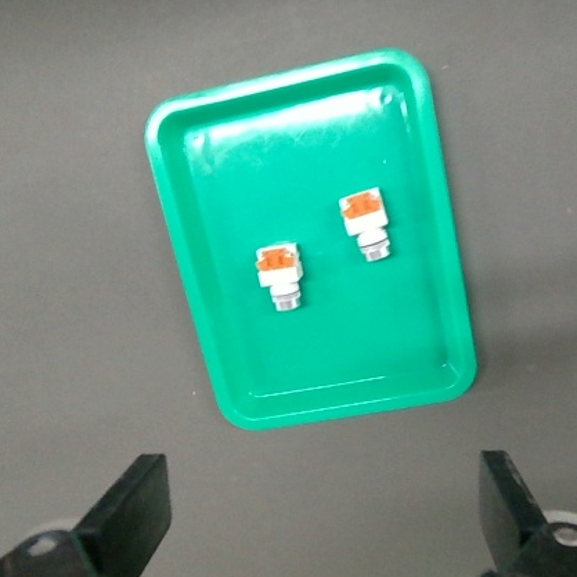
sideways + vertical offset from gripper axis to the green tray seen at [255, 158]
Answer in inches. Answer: Left by 4 in, then up by 6 in.
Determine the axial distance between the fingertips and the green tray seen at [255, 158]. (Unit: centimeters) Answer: 37 cm.
